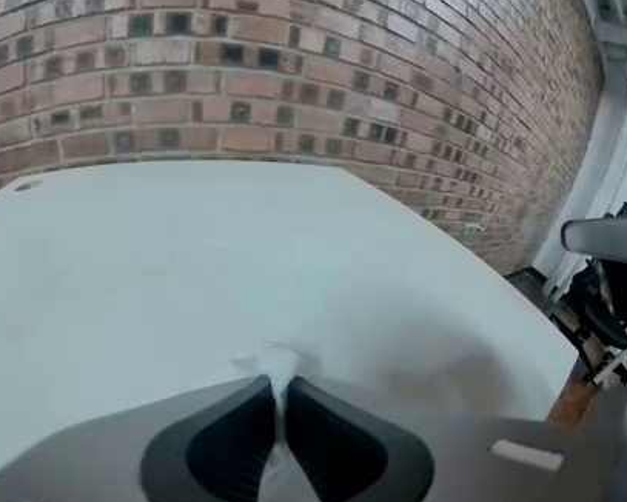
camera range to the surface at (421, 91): 0.598 m
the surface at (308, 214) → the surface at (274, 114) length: 0.334 m
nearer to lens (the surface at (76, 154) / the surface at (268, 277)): the surface at (268, 277)
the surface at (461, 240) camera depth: 1.146 m
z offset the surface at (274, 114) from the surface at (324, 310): 0.323 m
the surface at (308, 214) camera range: 0.301 m
